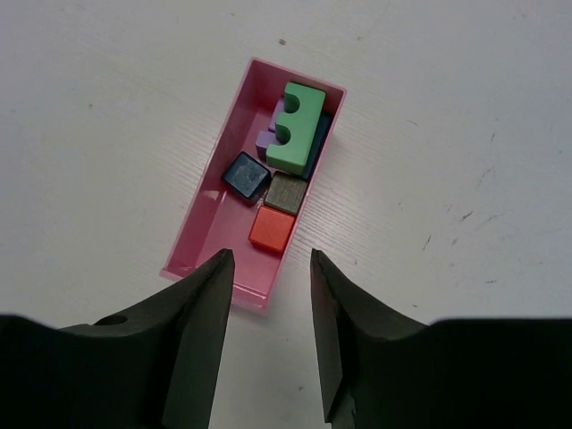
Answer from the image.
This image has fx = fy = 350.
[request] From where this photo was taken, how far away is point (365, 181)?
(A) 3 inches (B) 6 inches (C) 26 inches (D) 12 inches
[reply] D
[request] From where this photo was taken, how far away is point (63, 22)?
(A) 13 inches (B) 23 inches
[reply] A
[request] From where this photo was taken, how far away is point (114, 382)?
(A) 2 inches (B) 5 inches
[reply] A
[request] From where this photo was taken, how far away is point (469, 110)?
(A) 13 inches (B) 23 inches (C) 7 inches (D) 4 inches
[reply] A
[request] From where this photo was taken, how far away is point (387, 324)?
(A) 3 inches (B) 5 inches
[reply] A
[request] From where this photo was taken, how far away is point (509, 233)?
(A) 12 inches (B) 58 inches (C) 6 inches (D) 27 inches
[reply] A
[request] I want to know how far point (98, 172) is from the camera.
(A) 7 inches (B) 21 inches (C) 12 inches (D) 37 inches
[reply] C
